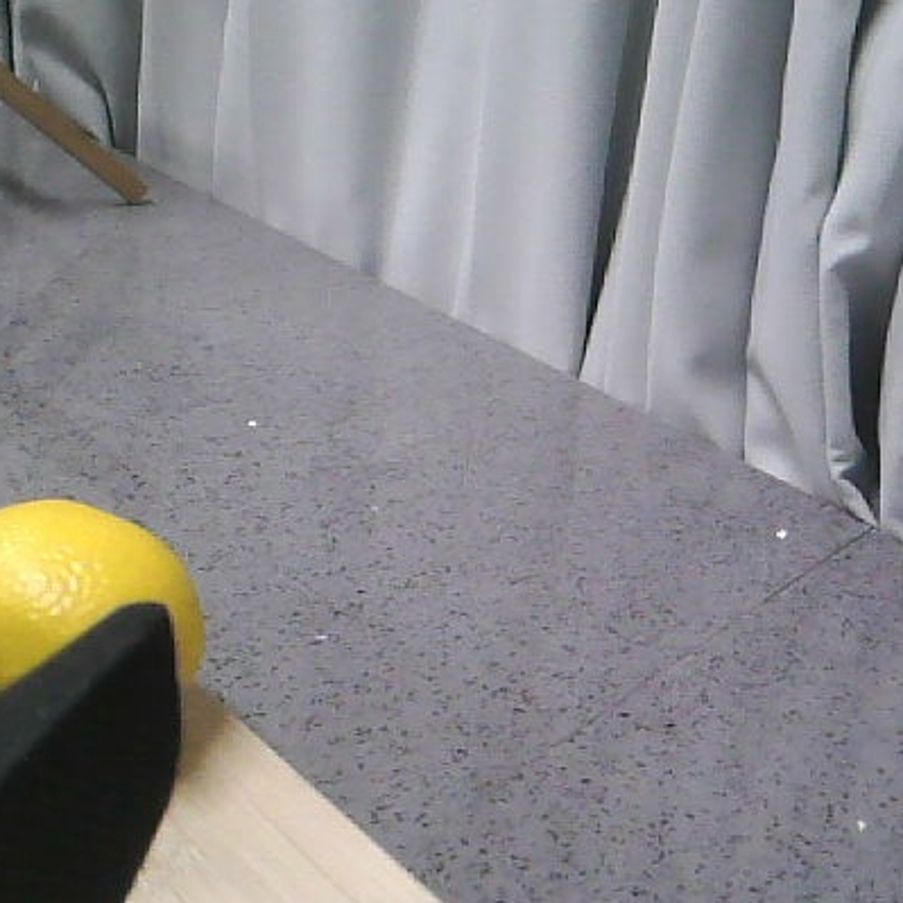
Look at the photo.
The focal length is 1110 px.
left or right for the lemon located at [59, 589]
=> left
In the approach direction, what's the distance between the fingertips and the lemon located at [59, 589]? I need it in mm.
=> 160 millimetres
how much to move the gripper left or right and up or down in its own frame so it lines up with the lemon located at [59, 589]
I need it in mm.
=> left 135 millimetres; down 86 millimetres
